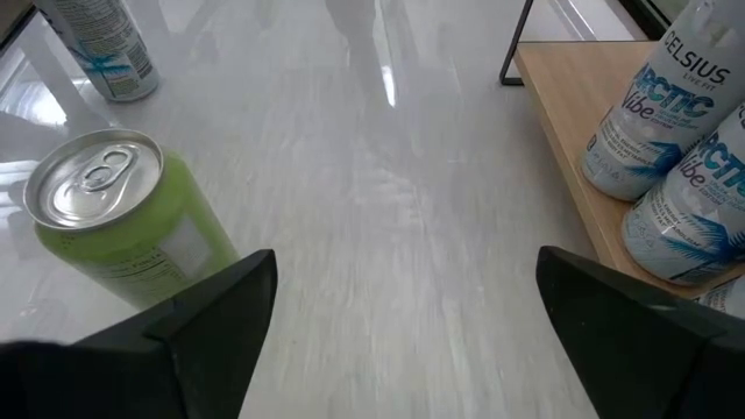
**Question:** What's the sideways correction so the jaws line up with the silver lid at (97,176)?
[A] 0.13 m to the right
[B] 0.13 m to the left
**Answer:** [B]

**Question:** How far is the tall can at (91,23) displaced vertically from the end effector's aim, in the end effector frame?
[A] 0.09 m down
[B] 0.09 m up
**Answer:** [B]

**Question:** My fingers vs the green Sanzo can at (128,222): how far apart, left to right?
[A] 0.11 m to the right
[B] 0.11 m to the left
**Answer:** [B]

